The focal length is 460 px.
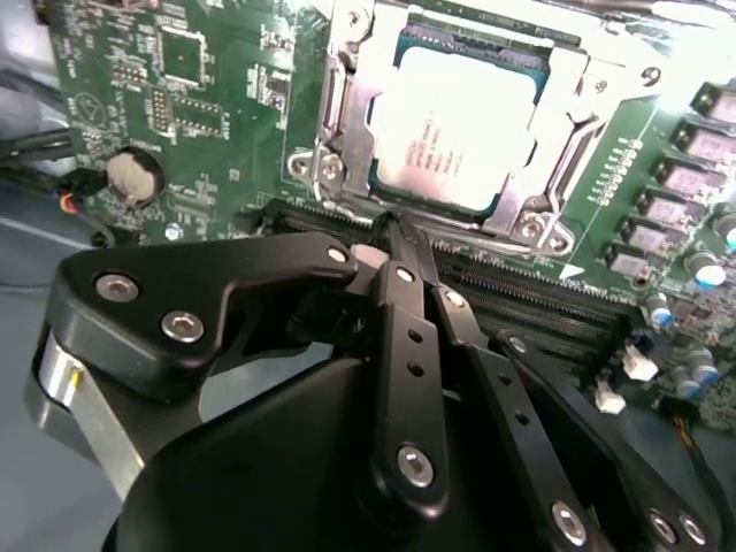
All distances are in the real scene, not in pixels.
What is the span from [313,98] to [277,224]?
0.048 m

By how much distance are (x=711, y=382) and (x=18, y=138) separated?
1.001ft

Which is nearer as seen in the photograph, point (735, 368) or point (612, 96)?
point (612, 96)

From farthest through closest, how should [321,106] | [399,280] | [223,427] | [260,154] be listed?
[260,154] > [321,106] > [399,280] > [223,427]

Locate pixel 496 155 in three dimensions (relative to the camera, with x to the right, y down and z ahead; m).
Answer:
(0.040, -0.036, 0.139)

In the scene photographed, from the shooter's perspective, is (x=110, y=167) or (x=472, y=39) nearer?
(x=472, y=39)

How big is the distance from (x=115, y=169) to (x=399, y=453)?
0.167 m

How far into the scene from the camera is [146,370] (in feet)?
0.225

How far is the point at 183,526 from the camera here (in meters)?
0.052

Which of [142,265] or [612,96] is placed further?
[612,96]

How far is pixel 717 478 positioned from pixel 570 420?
0.109m

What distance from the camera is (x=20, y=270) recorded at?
7.37 inches

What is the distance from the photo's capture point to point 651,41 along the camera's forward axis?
118 mm

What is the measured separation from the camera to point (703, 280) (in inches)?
5.67

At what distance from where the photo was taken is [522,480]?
7.1 centimetres

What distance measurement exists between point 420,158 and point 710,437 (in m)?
0.169

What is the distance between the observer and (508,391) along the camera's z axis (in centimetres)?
9.2

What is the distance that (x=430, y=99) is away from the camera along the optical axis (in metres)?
0.133

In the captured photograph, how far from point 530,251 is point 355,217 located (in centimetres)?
6.3

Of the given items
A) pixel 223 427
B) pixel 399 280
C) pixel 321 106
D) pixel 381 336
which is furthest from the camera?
pixel 321 106

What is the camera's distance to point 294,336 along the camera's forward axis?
0.368 feet

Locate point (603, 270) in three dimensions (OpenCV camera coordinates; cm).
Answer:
(8.4, -0.1, 16.0)

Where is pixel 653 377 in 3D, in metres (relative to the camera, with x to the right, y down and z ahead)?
(0.115, 0.042, 0.181)
